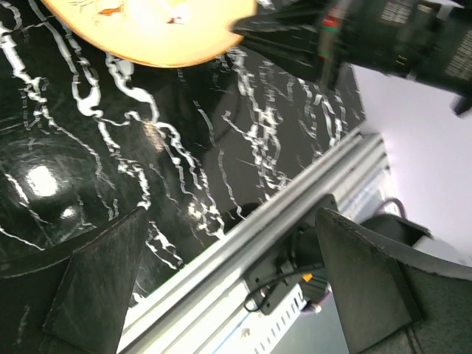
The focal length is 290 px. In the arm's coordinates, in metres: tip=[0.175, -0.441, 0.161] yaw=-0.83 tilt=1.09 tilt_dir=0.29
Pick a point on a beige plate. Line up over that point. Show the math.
Beige plate: at (130, 29)
Going straight down, the gripper lands at: (131, 206)
Offset right in the image: about -0.021 m
Offset up in the image: about 0.141 m
Image right, in the arm's axes = (cos(yaw), sin(yaw)) = (cos(-0.83), sin(-0.83)) = (0.675, -0.738)
Image up, in the arm's axes = (-sin(yaw), cos(yaw)) = (0.738, 0.675)
Move = offset right * image right + offset up * image up = -0.021 * (0.675, -0.738) + 0.141 * (0.738, 0.675) = (0.090, 0.111) m
Target = tip + move = (0.175, -0.441) + (0.090, 0.111) = (0.265, -0.330) m
Distance to move = sqrt(0.090^2 + 0.111^2) = 0.143 m
Already lined up (within 0.02 m)? 0.143 >= 0.02, so no
